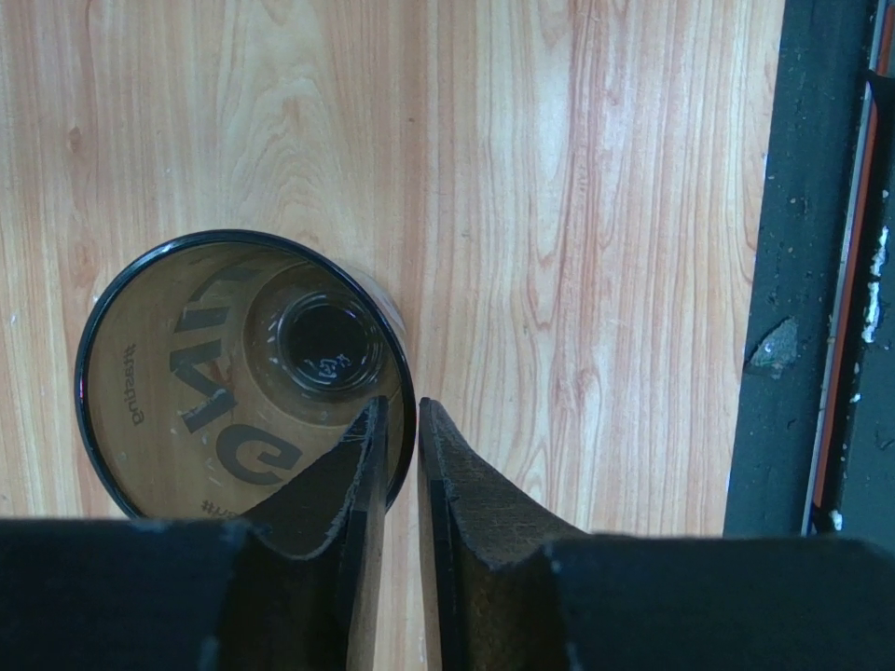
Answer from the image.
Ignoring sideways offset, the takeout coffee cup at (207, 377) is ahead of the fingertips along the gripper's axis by 1.2 in.
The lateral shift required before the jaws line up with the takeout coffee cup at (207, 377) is 2.4 in to the left.
